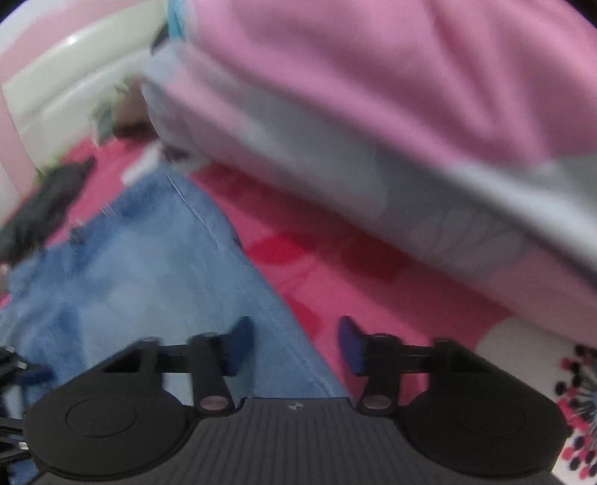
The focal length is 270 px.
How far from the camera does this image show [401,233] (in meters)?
0.13

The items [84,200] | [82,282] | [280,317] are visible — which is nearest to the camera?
[280,317]

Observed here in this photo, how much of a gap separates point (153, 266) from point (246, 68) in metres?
0.18

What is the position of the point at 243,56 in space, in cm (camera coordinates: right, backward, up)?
(-2.8, -11.9, 10.7)

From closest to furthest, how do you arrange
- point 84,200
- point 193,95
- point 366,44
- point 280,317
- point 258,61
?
point 366,44, point 258,61, point 280,317, point 193,95, point 84,200

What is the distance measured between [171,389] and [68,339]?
0.460ft

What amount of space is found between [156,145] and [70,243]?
264 millimetres

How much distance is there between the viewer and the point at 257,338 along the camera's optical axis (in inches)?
5.76

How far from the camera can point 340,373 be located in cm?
13.9

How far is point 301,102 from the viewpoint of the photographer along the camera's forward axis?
0.11m

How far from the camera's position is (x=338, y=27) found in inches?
2.97

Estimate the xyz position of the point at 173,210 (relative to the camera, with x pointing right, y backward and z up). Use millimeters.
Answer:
(-132, -277, 48)

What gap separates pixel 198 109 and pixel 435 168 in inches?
7.12

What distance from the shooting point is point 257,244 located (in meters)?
0.24

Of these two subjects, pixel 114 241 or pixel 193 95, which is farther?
pixel 114 241

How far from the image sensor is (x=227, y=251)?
0.707 ft

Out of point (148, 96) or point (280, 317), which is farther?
point (148, 96)

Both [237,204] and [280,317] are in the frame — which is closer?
[280,317]

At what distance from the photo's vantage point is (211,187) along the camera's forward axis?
1.022 ft

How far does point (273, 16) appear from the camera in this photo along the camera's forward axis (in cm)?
9.3

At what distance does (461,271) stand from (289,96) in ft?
0.38

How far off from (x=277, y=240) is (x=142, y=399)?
18.6 centimetres

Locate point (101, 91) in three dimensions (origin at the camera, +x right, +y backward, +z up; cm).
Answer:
(-64.1, -62.7, 54.1)
